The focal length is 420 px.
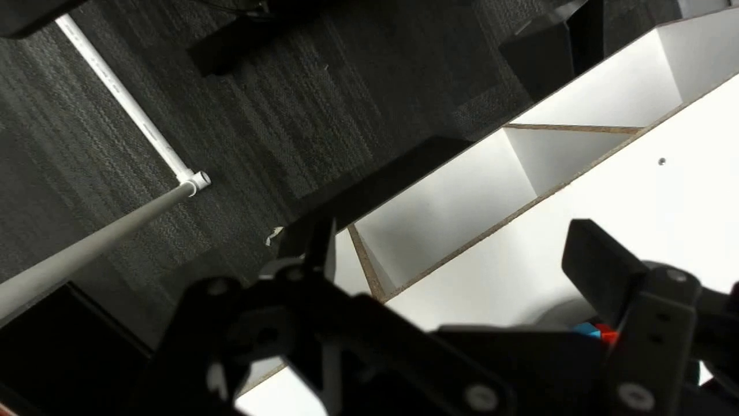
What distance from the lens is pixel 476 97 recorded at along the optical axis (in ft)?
4.010

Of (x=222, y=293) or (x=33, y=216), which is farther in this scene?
(x=33, y=216)

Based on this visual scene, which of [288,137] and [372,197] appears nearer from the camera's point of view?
[372,197]

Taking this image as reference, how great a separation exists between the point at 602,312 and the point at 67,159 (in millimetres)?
1277

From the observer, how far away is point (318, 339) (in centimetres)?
9.8

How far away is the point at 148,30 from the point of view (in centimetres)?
104.1

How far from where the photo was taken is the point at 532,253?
1.354ft

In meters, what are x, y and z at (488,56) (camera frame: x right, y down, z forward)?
(0.333, -0.435, 1.204)

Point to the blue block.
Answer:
(588, 329)

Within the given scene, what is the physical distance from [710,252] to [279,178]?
98.2 cm

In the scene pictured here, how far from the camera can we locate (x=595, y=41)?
3.174ft

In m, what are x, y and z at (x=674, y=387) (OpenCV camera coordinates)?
(0.049, 0.029, 0.069)

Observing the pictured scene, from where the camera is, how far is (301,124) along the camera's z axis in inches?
45.94

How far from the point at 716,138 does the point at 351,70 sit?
2.930ft

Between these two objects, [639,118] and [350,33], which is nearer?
[639,118]

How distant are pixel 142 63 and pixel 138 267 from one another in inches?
21.66

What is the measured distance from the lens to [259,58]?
110.4cm

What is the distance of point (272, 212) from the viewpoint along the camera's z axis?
121.6 cm
